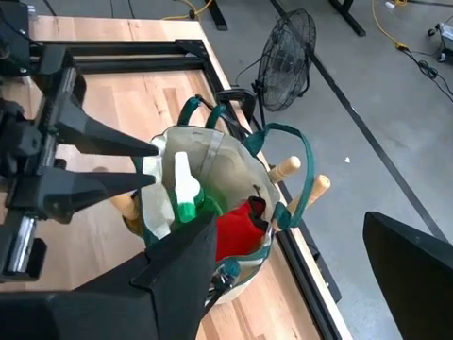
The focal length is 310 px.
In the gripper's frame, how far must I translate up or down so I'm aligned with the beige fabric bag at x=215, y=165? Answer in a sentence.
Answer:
Move the gripper 8.1 cm down.
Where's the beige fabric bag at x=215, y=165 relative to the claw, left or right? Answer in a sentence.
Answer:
I'm going with left.
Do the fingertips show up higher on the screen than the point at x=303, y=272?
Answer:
Yes.
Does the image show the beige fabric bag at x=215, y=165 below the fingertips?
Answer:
No.
